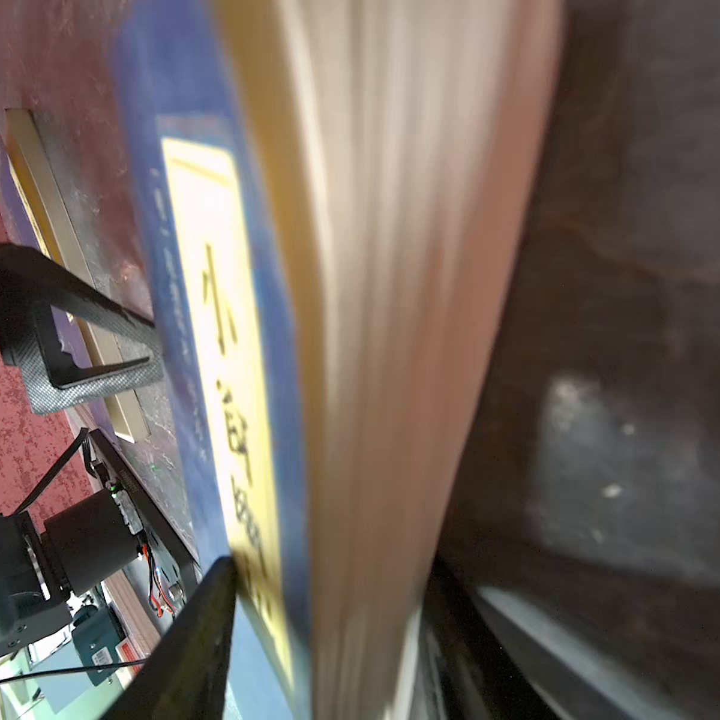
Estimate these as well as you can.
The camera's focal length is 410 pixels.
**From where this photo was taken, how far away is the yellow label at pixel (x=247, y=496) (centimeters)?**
Its depth is about 8.3 cm.

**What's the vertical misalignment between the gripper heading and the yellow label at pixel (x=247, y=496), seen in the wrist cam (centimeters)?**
I'd say 2.5 cm up.

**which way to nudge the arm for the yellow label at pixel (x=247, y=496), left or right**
From what I can see, left.

